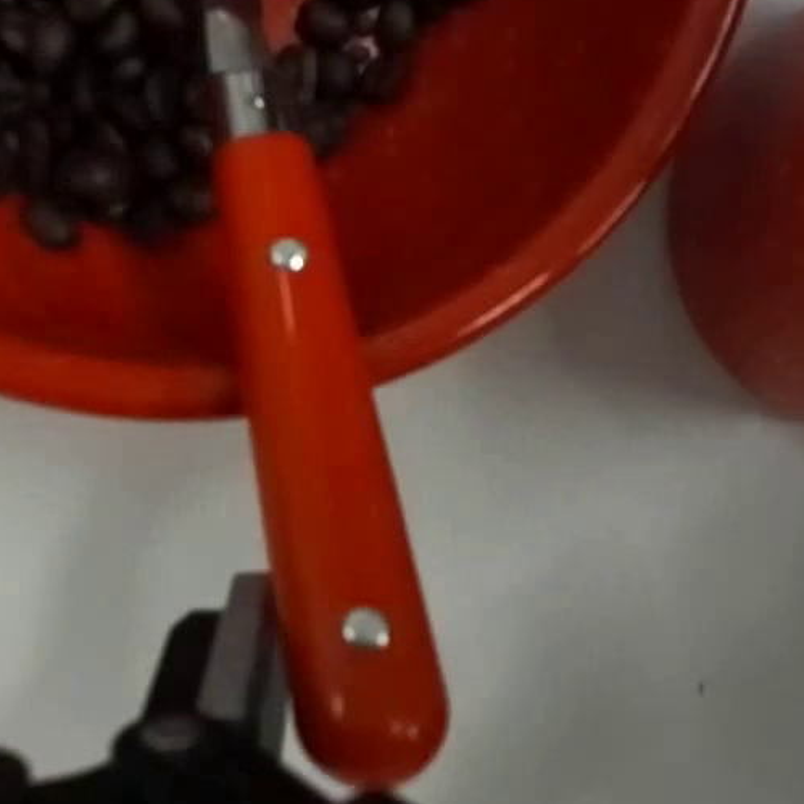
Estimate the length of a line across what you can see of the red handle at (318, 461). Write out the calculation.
Real size ≈ 1.5 cm
Endpoints: (259, 474), (383, 448)
Size in pixels = √((383 - 259)² + (474 - 448)²) = 127 px
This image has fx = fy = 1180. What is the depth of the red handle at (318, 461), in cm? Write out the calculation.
Depth = focal length × real size / size in pixels = 1180 × 1.5 / 127 = 13.9 cm
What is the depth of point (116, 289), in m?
0.195
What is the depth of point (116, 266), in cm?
19.7
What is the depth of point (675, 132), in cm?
16.5
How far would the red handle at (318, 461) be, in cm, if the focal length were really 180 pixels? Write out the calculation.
Depth = focal length × real size / size in pixels = 180 × 1.5 / 127 = 2.1 cm
